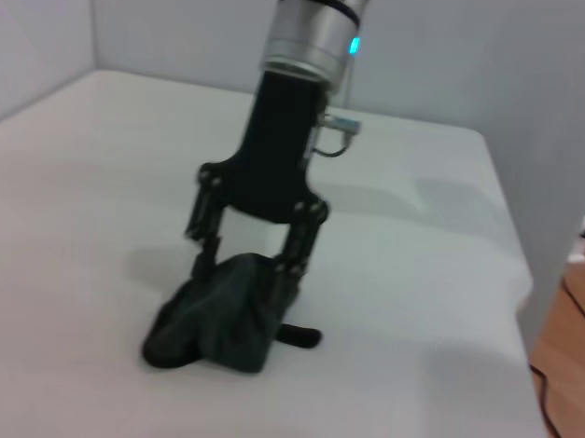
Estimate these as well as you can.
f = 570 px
- greater camera distance (the point at column 425, row 417, the point at column 175, row 148): point at column 175, row 148
- lens-to-point at column 58, row 374 distance (meters): 0.363
- estimated depth of the point at column 454, row 426 (meters): 0.363
- shallower of the point at column 349, row 206 and the point at column 261, row 370: point at column 261, row 370
- the point at column 301, row 402 camera distance (meters): 0.365
- distance from the point at column 175, row 148 to the point at column 454, row 426 (meters): 0.450
